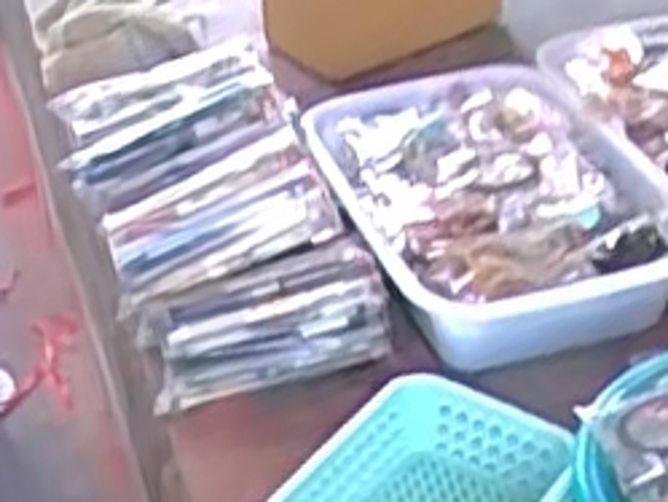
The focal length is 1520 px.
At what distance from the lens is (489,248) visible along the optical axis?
3.335 feet

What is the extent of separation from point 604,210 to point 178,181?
29.4 centimetres

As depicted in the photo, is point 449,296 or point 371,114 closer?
point 449,296

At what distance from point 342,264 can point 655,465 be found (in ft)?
0.847

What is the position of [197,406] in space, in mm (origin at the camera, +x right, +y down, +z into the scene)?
(-89, 100, 990)

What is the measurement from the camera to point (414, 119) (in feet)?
3.695

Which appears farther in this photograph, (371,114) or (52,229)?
(52,229)

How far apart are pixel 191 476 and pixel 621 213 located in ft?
1.102

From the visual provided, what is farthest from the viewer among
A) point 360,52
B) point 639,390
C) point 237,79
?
point 360,52

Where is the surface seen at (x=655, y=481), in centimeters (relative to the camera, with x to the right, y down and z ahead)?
(16.8, 12.0, 83.1)

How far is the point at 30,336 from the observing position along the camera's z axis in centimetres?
136.1

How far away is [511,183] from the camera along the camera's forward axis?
1.059 meters

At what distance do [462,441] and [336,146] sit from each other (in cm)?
28.6

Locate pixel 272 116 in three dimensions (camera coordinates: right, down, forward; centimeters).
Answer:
(-4.4, -9.5, 107.3)

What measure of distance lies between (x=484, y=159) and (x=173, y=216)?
22.7 cm

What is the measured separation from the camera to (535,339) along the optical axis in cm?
101.1

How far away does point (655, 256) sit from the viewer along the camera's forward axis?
1016 millimetres

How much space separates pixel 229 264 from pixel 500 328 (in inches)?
7.19

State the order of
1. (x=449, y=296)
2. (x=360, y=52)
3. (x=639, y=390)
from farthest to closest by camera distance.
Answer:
1. (x=360, y=52)
2. (x=449, y=296)
3. (x=639, y=390)

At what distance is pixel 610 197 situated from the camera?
3.439 feet

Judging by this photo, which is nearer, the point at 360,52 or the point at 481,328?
the point at 481,328

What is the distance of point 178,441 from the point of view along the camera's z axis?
1.001 m

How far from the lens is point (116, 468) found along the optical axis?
1.207 m
